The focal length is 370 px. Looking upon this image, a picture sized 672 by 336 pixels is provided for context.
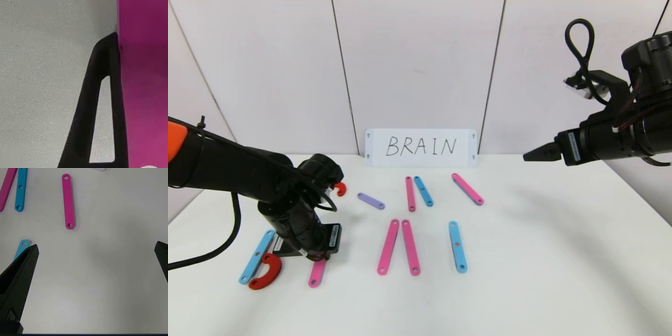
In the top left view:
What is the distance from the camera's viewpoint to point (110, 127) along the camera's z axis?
5.58 inches

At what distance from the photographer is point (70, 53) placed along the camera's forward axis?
128 millimetres

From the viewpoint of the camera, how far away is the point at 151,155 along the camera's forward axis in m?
0.130

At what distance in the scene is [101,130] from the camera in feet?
0.476

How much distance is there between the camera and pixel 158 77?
113 millimetres

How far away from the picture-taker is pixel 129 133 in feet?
0.412

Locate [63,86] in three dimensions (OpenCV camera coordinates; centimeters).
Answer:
(-0.7, 0.1, 13.6)

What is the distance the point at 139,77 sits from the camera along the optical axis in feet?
0.372

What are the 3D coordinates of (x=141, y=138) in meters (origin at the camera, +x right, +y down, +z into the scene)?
(0.020, 0.019, 0.127)

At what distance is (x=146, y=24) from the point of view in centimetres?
10.3
